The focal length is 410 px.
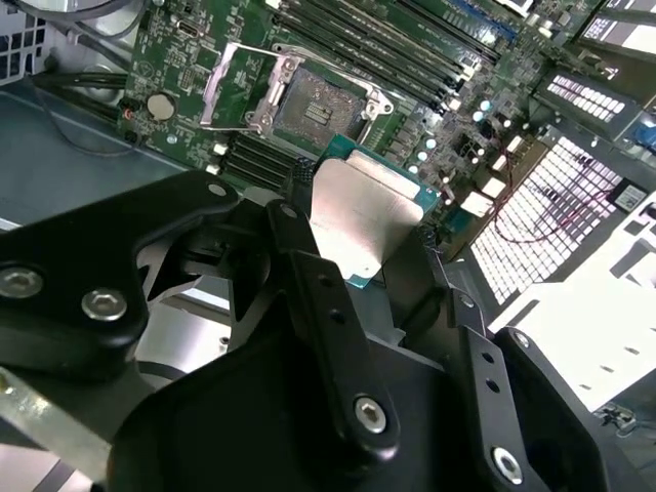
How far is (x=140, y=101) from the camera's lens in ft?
1.045

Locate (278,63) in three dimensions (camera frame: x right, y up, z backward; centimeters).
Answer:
(-3.5, 13.1, -29.3)

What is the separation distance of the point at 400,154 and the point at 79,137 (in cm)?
25.4

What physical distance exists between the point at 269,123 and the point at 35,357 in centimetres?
28.8

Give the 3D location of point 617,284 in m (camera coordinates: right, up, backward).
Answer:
(0.326, -0.045, -0.450)

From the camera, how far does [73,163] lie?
0.931ft

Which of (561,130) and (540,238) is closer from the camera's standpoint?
(540,238)

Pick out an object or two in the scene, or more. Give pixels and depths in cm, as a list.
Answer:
- dark square socket [319,106]: 31.9 cm
- cpu [361,210]: 14.7 cm

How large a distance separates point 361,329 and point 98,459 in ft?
0.154

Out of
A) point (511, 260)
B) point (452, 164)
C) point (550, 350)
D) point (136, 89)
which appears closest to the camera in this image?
point (511, 260)

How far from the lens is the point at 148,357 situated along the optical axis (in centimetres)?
38.2

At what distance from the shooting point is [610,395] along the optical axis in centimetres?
56.0

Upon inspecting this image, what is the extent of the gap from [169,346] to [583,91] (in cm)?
40.0

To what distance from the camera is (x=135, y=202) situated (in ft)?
0.284

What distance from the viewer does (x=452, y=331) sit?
102 mm

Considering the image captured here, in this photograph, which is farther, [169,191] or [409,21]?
[409,21]

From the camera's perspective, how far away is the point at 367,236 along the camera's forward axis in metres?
0.153

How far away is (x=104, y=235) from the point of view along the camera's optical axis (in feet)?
0.245
